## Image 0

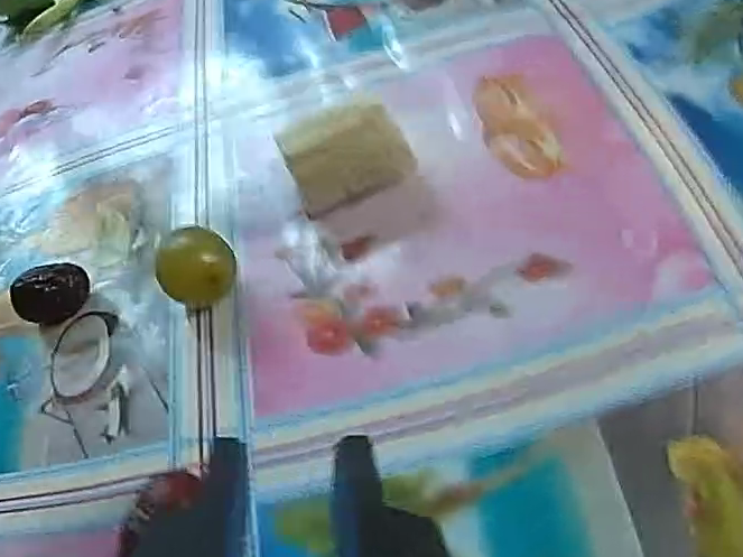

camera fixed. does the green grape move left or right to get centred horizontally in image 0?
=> Right.
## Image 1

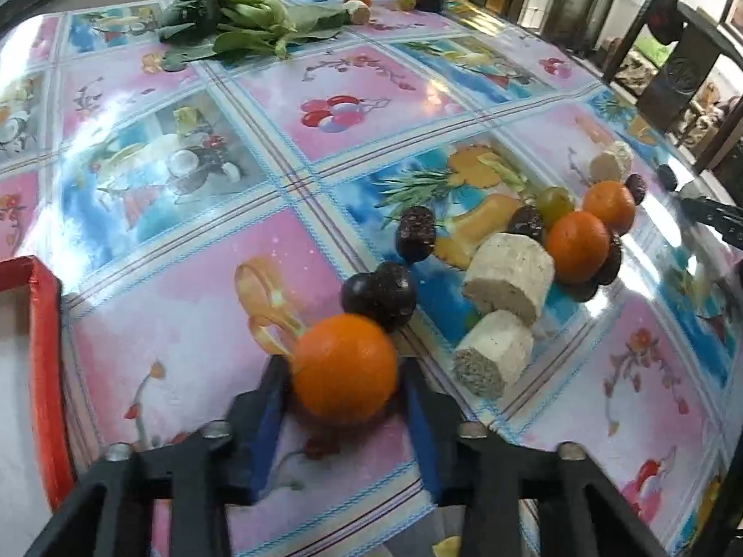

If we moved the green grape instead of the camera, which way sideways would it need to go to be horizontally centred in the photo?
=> Left.
